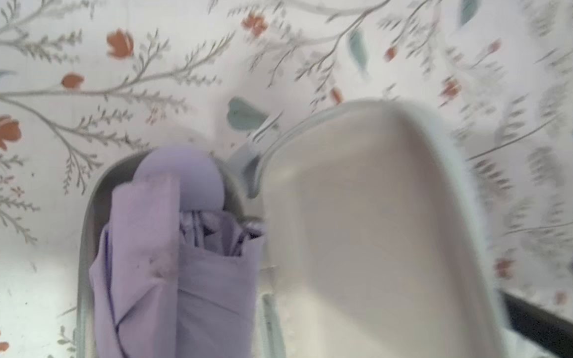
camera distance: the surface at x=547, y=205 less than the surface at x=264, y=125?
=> nope
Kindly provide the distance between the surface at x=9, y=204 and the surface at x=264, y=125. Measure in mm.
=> about 138 mm
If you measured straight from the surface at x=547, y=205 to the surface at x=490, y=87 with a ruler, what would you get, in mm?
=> about 80 mm
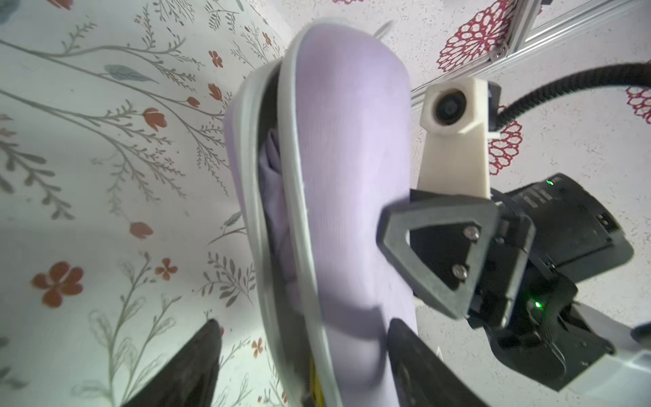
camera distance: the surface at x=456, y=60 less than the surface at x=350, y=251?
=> nope
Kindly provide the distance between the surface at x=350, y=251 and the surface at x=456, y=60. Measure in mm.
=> about 750 mm
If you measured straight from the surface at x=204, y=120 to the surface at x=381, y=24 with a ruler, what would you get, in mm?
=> about 449 mm
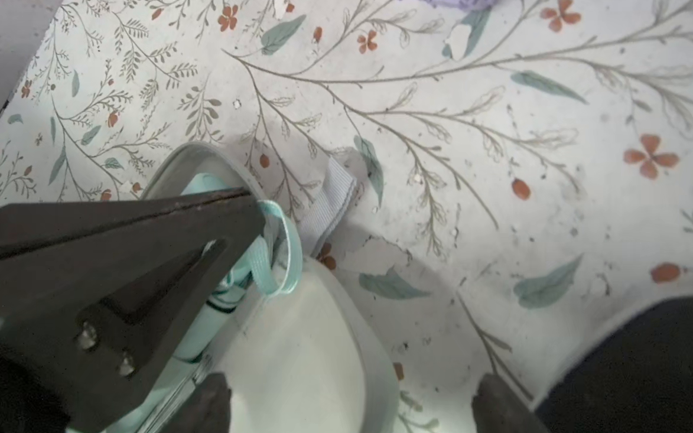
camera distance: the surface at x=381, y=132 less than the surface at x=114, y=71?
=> yep
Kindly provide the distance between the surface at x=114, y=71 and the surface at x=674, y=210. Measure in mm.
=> about 354 mm
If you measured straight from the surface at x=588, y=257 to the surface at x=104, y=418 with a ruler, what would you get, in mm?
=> about 170 mm
